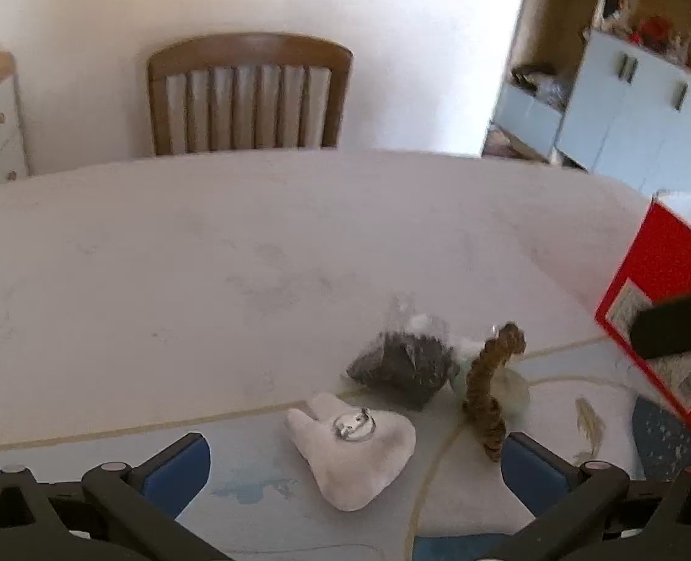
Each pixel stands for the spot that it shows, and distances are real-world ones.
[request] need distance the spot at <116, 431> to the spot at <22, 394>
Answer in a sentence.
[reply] distance from the spot at <116, 431> to the spot at <22, 394> is roughly 6.7 centimetres
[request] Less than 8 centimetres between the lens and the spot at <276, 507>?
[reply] No
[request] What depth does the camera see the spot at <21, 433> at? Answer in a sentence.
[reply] Measured from the camera, the spot at <21, 433> is 18.4 centimetres away.
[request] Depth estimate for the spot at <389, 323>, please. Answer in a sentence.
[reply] In this image, the depth of the spot at <389, 323> is roughly 28.4 centimetres.
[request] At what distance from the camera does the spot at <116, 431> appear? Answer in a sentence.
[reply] The spot at <116, 431> has a depth from the camera of 19.8 centimetres.
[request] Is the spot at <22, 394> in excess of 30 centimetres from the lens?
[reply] No
